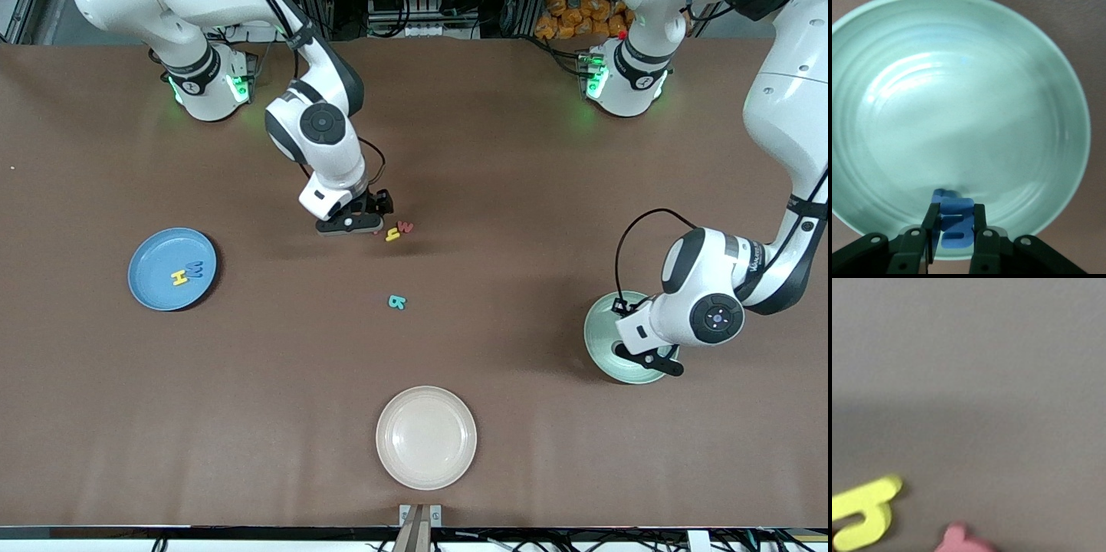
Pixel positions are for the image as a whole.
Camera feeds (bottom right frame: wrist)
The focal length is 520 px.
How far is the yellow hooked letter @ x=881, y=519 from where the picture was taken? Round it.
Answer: It's about 21 centimeters away.
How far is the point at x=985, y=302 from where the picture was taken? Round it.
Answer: It's about 21 centimeters away.
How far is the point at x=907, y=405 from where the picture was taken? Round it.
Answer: It's about 22 centimeters away.
